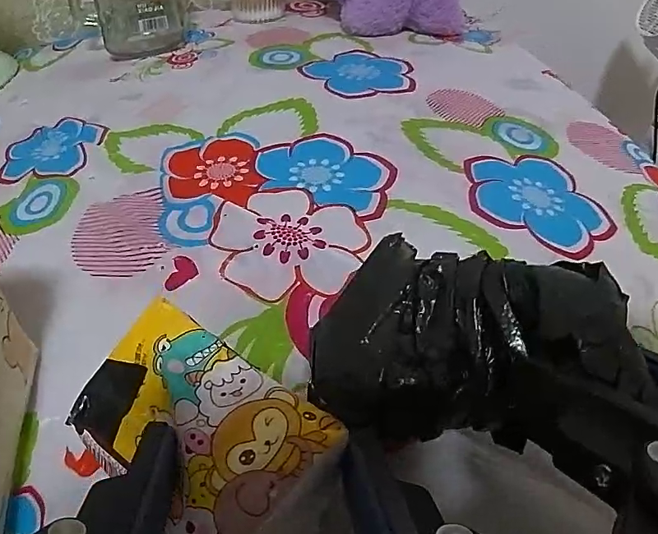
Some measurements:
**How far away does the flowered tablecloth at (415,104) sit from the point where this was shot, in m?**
0.312 metres

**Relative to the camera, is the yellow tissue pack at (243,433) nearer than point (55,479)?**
Yes

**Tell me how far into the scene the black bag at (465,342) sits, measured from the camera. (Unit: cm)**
11.6 centimetres

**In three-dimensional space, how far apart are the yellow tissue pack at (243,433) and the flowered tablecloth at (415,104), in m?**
0.261 metres

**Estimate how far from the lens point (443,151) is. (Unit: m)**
0.272 metres

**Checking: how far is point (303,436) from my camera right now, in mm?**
106 millimetres

